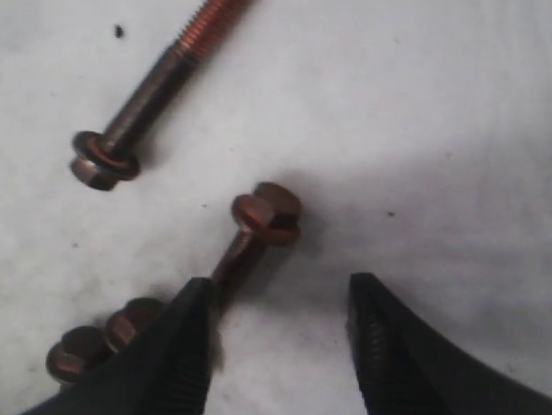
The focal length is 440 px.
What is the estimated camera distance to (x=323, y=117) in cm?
12.1

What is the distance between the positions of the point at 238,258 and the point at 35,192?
0.08 metres

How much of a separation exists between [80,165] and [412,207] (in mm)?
93

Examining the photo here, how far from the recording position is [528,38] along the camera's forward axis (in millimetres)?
105

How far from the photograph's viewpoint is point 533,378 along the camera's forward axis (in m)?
0.12

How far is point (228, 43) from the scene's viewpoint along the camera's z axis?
123mm

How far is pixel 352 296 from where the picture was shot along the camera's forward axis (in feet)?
0.37

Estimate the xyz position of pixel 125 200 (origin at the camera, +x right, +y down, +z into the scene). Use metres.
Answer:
(-0.048, -0.002, 0.143)

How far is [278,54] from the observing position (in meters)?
0.12

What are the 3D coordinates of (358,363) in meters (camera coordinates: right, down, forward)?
(0.020, 0.038, 0.111)

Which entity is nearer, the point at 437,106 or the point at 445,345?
the point at 445,345

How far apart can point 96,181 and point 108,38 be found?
4.4cm

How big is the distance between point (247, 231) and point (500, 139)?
6.9cm

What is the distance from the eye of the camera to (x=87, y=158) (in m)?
0.12

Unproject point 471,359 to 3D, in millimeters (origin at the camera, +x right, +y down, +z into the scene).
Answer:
(34, 26, 79)

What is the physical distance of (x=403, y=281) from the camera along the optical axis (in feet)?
0.41

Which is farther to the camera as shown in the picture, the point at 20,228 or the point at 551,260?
the point at 20,228

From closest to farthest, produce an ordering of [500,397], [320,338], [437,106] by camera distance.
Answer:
[500,397]
[437,106]
[320,338]

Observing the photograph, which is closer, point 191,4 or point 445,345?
point 445,345

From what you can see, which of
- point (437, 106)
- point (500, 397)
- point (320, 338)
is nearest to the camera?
point (500, 397)

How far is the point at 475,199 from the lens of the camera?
116 mm

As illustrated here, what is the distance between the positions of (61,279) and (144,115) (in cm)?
7.0

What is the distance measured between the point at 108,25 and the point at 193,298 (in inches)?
3.40
